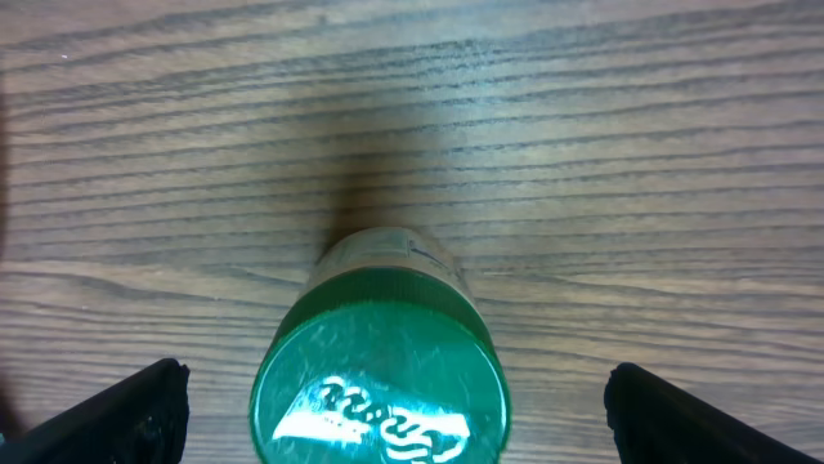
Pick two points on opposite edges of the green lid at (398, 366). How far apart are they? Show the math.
Real size: about 5.6 cm
Opposite edges: (262, 366), (500, 366)
Apparent size = 500 - 262 = 238 px
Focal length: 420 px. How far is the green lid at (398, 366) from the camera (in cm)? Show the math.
Depth = focal length * real size / apparent size = 420 * 5.6 / 238 = 9.9 cm
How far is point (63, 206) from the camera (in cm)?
17.2
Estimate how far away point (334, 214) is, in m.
0.176
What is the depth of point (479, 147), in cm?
17.1
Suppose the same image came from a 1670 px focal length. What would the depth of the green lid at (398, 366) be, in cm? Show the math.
Depth = focal length * real size / apparent size = 1670 * 5.6 / 238 = 39.3 cm
